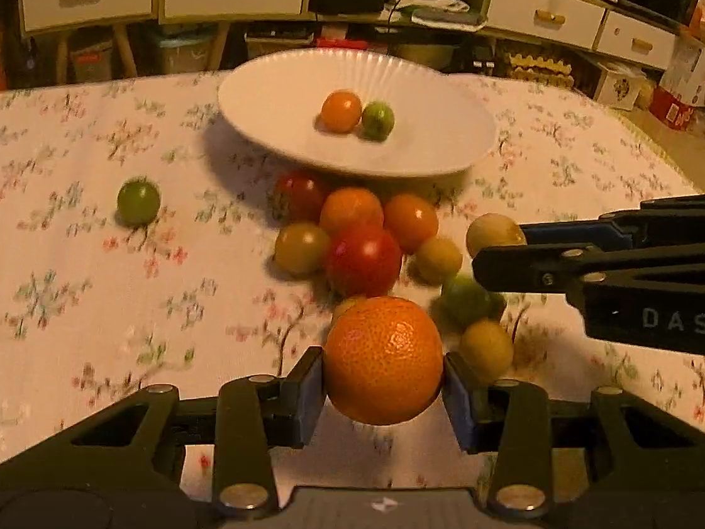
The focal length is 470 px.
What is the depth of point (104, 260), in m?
0.230
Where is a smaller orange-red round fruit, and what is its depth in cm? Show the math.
Pixel: (409, 217)
Edge pixels: (393, 197), (426, 239)
Apparent size = √((426 - 393)² + (239 - 197)²) = 53 px
Real size ≈ 3.2 cm
Distance from the camera = focal length × real size / apparent size = 470 × 3.2 / 53 = 28.4 cm
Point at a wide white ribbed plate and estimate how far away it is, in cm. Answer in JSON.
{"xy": [270, 99], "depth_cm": 34.8}
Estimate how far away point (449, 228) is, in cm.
29.9
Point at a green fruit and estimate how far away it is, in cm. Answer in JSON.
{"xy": [137, 198], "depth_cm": 24.8}
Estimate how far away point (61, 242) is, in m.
0.232
